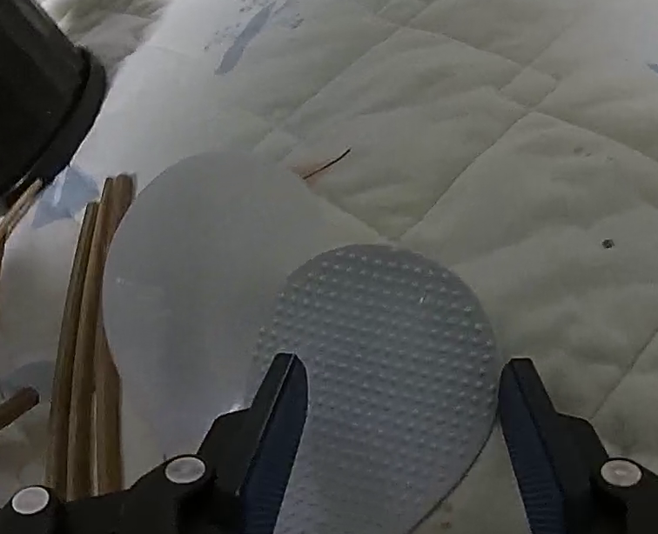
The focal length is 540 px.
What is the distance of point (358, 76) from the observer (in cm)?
19.4

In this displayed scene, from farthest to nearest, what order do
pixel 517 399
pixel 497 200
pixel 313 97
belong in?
1. pixel 313 97
2. pixel 497 200
3. pixel 517 399

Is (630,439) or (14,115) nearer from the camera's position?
(630,439)

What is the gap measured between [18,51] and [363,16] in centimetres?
16.7

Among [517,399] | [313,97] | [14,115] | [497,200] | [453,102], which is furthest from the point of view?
[14,115]

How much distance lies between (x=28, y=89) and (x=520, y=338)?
243mm

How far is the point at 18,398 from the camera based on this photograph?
6.84 inches

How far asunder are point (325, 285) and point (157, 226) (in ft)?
0.188

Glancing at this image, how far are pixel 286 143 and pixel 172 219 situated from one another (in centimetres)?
5.4

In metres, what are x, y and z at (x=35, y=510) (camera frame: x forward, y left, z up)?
(0.070, 0.048, -0.039)

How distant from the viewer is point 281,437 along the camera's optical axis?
101mm

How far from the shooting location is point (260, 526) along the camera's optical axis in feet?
0.268

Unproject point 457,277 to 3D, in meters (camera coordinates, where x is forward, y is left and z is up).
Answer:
(0.139, -0.034, -0.003)

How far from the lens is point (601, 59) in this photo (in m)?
0.155

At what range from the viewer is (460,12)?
18.9 centimetres

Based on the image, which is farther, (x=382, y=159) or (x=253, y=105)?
(x=253, y=105)

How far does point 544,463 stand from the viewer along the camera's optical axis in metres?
0.082

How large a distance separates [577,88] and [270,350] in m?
0.128

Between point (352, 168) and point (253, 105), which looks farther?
point (253, 105)

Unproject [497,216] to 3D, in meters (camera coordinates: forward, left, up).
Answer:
(0.147, -0.048, 0.014)

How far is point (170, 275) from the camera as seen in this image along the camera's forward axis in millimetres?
162

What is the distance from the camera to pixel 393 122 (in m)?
0.177
